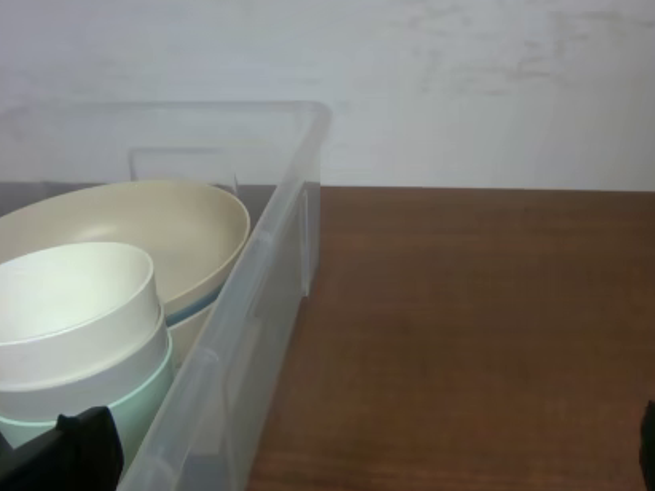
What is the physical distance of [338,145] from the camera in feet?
2.00

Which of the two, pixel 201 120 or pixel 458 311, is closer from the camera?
pixel 458 311

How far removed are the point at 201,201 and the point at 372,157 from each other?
0.811 feet

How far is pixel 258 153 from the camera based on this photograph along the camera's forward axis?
0.46 meters

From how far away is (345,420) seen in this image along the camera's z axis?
315 mm

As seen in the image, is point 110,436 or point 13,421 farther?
point 13,421

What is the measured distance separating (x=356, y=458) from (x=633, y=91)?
48.6 centimetres

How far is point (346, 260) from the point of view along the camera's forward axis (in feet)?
1.57

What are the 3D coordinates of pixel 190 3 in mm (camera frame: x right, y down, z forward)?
(-144, -256, 557)

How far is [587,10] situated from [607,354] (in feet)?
1.17

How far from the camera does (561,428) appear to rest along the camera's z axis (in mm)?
296

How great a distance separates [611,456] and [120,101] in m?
0.60

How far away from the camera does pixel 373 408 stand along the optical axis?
12.64 inches

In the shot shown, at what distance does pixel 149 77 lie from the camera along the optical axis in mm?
601

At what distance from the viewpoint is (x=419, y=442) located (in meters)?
0.30

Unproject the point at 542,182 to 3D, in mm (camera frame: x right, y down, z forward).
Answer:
(255, -75, 594)

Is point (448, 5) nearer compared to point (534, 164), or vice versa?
point (448, 5)
